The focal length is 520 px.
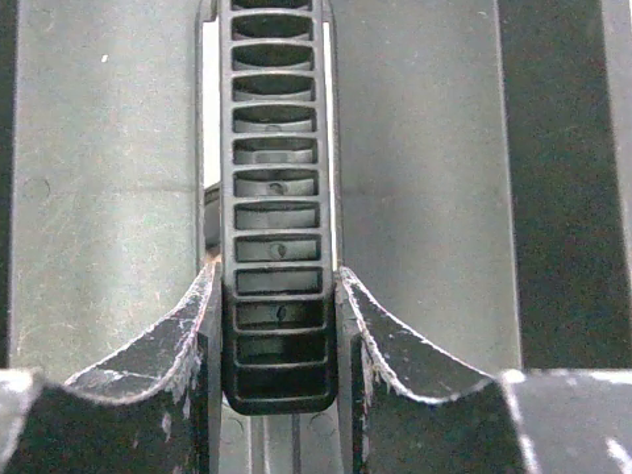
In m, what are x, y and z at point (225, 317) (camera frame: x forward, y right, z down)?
(0.127, -0.022, 0.020)

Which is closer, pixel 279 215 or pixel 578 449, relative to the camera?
pixel 578 449

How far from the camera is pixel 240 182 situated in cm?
13.9

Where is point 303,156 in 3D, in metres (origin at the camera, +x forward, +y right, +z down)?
(0.143, -0.004, -0.023)

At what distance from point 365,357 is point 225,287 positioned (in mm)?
50

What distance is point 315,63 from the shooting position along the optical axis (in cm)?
14.0

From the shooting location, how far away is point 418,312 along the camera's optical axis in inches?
10.72

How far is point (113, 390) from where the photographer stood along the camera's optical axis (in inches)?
2.63

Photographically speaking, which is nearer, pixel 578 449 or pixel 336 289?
pixel 578 449

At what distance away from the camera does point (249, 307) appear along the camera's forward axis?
133 mm

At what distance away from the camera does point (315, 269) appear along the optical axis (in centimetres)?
13.5

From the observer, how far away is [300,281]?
0.135 m

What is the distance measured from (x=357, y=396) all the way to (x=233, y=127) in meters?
0.078

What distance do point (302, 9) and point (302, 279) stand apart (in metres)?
0.074

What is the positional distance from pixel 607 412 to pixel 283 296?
0.101m

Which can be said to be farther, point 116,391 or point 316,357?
point 316,357

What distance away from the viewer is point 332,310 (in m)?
0.135

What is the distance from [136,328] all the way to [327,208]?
137mm

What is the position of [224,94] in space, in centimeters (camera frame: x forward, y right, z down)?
(13.7, -2.5, -3.8)

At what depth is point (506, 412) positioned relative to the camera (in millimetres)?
43

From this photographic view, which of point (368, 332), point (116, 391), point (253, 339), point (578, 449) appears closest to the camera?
point (578, 449)

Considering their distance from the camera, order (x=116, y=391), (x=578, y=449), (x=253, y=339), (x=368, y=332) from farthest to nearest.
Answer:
(x=253, y=339) → (x=368, y=332) → (x=116, y=391) → (x=578, y=449)

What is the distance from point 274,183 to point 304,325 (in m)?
0.039
